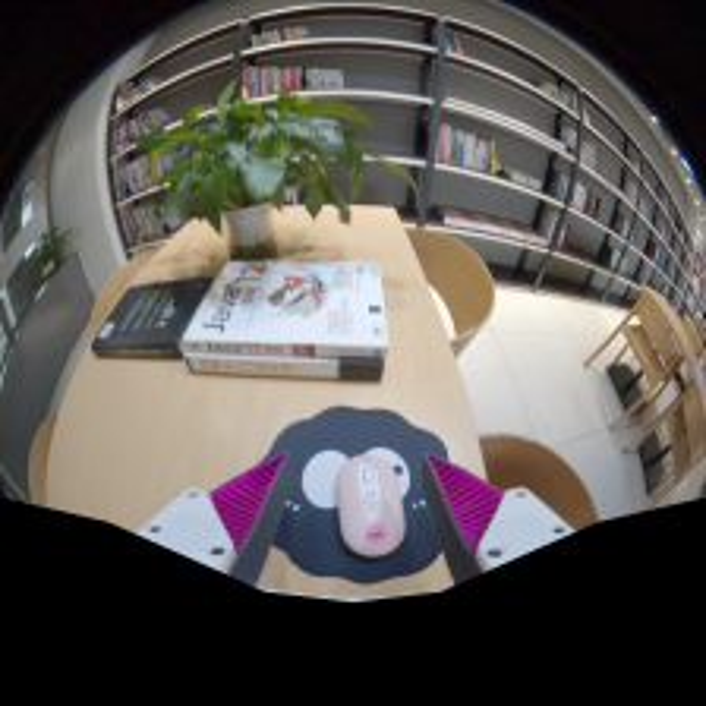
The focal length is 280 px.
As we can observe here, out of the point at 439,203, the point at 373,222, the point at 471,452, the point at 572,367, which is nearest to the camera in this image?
the point at 471,452

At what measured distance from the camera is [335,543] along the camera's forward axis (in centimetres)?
21.2

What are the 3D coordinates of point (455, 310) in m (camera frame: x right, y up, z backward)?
(0.265, 0.109, -0.682)

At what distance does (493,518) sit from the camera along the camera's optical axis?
8.1 cm

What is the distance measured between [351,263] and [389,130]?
1.622 meters

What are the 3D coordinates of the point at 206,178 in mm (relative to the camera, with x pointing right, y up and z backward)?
(-204, 240, -281)

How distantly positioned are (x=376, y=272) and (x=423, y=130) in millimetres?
1617

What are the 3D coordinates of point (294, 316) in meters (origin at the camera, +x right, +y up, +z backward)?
(-0.075, 0.045, -0.343)

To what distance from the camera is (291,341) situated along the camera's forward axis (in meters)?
0.313

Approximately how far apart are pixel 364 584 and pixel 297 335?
0.924ft

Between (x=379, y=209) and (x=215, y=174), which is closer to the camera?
(x=215, y=174)

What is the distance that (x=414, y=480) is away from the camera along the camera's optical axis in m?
0.258

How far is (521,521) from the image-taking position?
72mm

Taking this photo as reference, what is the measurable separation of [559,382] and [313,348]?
5.364 ft

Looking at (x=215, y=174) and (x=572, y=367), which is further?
(x=572, y=367)

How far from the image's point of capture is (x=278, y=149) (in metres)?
0.332

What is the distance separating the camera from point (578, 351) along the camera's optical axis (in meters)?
1.502

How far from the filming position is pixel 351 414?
0.311 meters

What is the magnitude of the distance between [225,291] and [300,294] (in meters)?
0.120

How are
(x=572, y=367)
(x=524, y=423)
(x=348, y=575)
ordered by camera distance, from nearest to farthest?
1. (x=348, y=575)
2. (x=524, y=423)
3. (x=572, y=367)

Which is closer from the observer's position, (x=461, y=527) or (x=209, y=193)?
(x=461, y=527)

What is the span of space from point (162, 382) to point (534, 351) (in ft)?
6.004

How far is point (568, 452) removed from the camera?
1.002 meters
